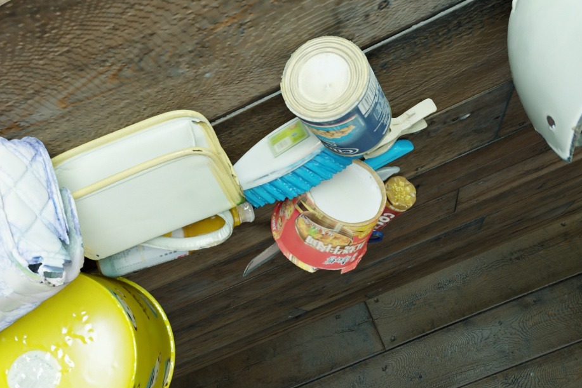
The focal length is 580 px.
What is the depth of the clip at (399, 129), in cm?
70.1
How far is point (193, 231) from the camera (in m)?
0.65
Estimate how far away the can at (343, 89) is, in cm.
51.6
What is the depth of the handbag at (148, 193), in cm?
55.6
